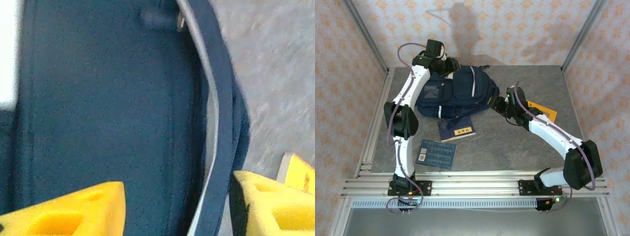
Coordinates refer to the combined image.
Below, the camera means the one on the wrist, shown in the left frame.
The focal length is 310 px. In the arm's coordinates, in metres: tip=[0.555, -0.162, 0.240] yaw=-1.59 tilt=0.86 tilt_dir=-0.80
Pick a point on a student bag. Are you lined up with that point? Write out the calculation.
Student bag: at (106, 89)
Going straight down, the gripper lands at: (63, 153)
Error right in the picture ≈ 0.026 m
Error up in the picture ≈ 0.038 m
Picture right, in the arm's axes = (cos(yaw), sin(yaw)) = (cos(-1.59), sin(-1.59)) = (-0.019, -1.000)
Picture up, in the arm's axes = (-sin(yaw), cos(yaw)) = (1.000, -0.019)
Move = error right · picture right + error up · picture up = 0.026 · (-0.019, -1.000) + 0.038 · (1.000, -0.019) = (0.038, -0.027) m
New position = tip + move = (0.555, -0.162) + (0.038, -0.027) = (0.593, -0.189) m
Length of the move = √(0.038² + (-0.027)²) = 0.047 m
Lined up (within 0.02 m)? 0.047 ≥ 0.02, so no
